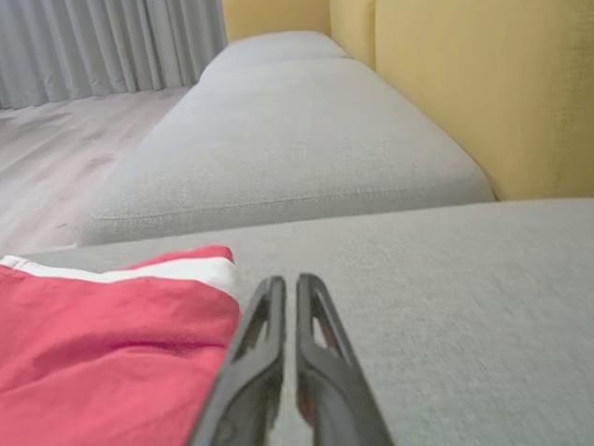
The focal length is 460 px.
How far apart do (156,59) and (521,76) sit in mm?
3361

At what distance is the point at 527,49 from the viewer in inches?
21.82

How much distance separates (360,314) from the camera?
28.2 centimetres

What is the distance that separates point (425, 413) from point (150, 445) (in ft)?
0.40

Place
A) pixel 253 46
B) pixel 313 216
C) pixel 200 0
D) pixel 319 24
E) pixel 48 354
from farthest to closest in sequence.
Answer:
pixel 200 0
pixel 319 24
pixel 253 46
pixel 313 216
pixel 48 354

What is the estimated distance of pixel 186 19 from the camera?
133.24 inches

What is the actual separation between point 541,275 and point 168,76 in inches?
141.54

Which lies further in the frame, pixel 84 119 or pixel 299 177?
pixel 84 119

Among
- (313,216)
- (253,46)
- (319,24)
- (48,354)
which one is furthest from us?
(319,24)

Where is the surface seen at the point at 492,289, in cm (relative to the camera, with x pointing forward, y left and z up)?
(29.8, -12.5, -4.3)

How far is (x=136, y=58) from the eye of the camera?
3476 mm

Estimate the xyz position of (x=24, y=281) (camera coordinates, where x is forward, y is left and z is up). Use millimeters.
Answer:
(268, 162, -35)

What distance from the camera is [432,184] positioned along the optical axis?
0.60m

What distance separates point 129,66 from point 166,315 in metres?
3.67

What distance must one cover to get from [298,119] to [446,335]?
585 millimetres

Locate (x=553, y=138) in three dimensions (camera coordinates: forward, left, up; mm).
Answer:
(542, -292, 96)

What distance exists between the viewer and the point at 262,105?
2.961 feet

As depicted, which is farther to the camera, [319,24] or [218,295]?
[319,24]

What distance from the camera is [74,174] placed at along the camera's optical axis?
1.86m

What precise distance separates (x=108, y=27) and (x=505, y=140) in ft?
11.32

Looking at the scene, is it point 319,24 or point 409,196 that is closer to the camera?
point 409,196

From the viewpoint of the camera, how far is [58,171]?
193.2 centimetres

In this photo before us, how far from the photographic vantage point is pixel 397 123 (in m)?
0.76
